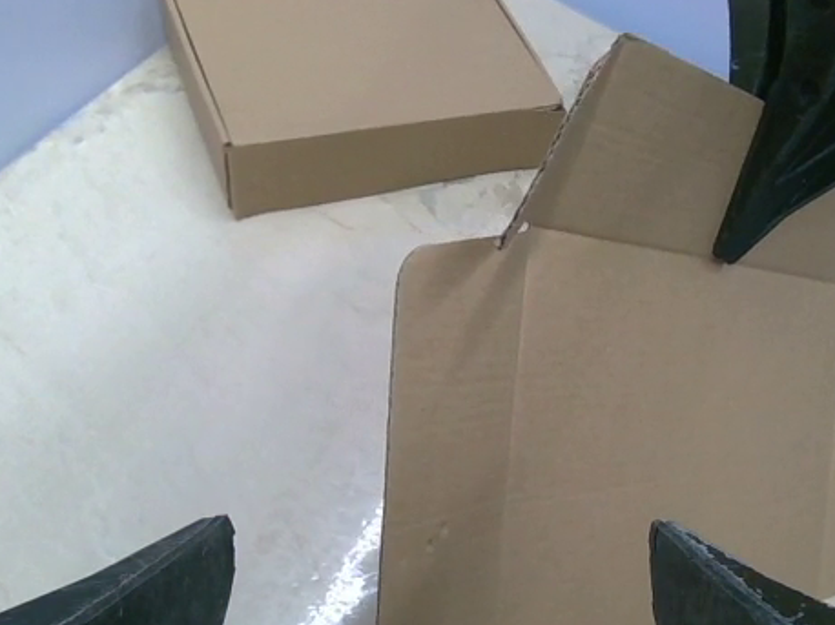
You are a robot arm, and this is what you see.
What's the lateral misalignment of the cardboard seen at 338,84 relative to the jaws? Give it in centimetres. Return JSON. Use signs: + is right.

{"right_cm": -8.7}

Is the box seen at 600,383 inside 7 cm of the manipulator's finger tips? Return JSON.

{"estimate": false}

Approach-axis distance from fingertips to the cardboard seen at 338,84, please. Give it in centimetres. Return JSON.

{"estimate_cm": 42.9}

